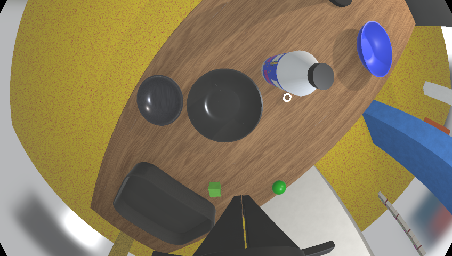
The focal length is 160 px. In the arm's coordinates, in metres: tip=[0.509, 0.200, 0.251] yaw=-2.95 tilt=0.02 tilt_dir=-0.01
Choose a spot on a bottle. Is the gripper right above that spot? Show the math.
Bottle: pixel (297, 73)
Going straight down, the gripper lands at: (233, 112)
Gap right in the picture ≈ 0.076 m
Gap up in the picture ≈ 0.097 m
Picture right, in the arm's axes = (cos(yaw), sin(yaw)) = (cos(-2.95), sin(-2.95)) = (-0.982, -0.190)
Picture up, in the arm's axes = (-sin(yaw), cos(yaw)) = (0.190, -0.982)
Move = gap right × picture right + gap up × picture up = 0.076 × (-0.982, -0.190) + 0.097 × (0.190, -0.982) = (-0.056, -0.110) m
New position = tip + move = (0.509, 0.200) + (-0.056, -0.110) = (0.453, 0.090) m
Distance to move = √((-0.056)² + (-0.110)²) = 0.123 m
Lined up (within 0.02 m)? 0.123 ≥ 0.02, so no
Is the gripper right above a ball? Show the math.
Ball: pixel (279, 187)
Going straight down, the gripper lands at: (233, 112)
Gap right in the picture ≈ 0.124 m
Gap up in the picture ≈ -0.204 m
Picture right, in the arm's axes = (cos(yaw), sin(yaw)) = (cos(-2.95), sin(-2.95)) = (-0.982, -0.190)
Picture up, in the arm's axes = (-sin(yaw), cos(yaw)) = (0.190, -0.982)
Move = gap right × picture right + gap up × picture up = 0.124 × (-0.982, -0.190) + (-0.204) × (0.190, -0.982) = (-0.161, 0.177) m
New position = tip + move = (0.509, 0.200) + (-0.161, 0.177) = (0.348, 0.377) m
Distance to move = √((-0.161)² + 0.177²) = 0.239 m
Lined up (within 0.02 m)? 0.239 ≥ 0.02, so no
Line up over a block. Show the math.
Block: pixel (215, 189)
Going straight down, the gripper lands at: (233, 112)
Gap right in the picture ≈ -0.054 m
Gap up in the picture ≈ -0.208 m
Picture right, in the arm's axes = (cos(yaw), sin(yaw)) = (cos(-2.95), sin(-2.95)) = (-0.982, -0.190)
Picture up, in the arm's axes = (-sin(yaw), cos(yaw)) = (0.190, -0.982)
Move = gap right × picture right + gap up × picture up = -0.054 × (-0.982, -0.190) + (-0.208) × (0.190, -0.982) = (0.014, 0.215) m
New position = tip + move = (0.509, 0.200) + (0.014, 0.215) = (0.523, 0.415) m
Distance to move = √(0.014² + 0.215²) = 0.215 m
Lined up before moving (within 0.02 m)? 0.215 ≥ 0.02, so no
